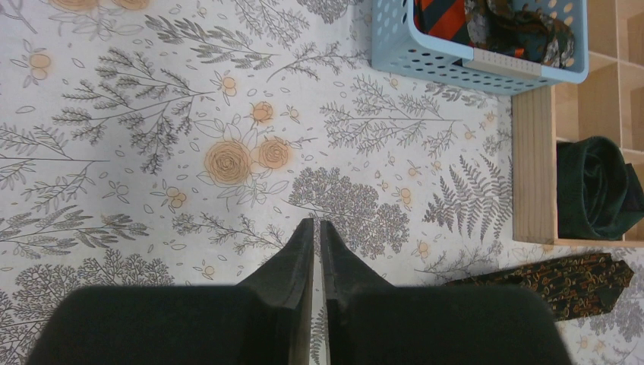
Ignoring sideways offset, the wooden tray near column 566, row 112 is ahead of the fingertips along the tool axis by 26.4 centimetres.
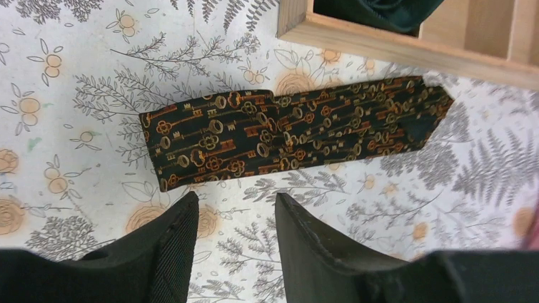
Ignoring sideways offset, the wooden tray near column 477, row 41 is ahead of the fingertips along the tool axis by 22.4 centimetres.
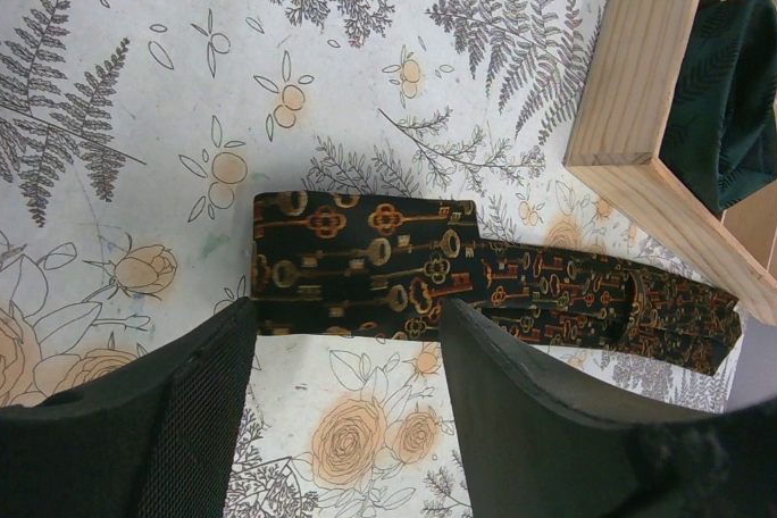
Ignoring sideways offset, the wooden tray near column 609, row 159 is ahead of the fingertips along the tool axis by 12.7 centimetres.
